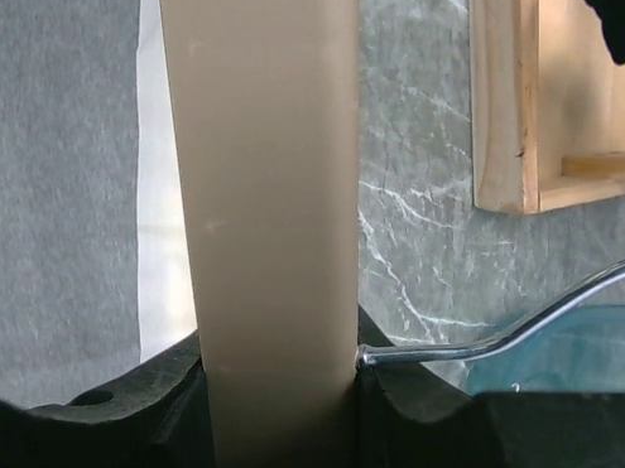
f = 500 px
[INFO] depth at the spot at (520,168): 35.8 cm
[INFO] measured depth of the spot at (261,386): 8.1 cm
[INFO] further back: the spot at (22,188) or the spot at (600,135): The spot at (600,135)
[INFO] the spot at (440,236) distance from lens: 40.2 cm
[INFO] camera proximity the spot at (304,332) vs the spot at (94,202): The spot at (304,332)
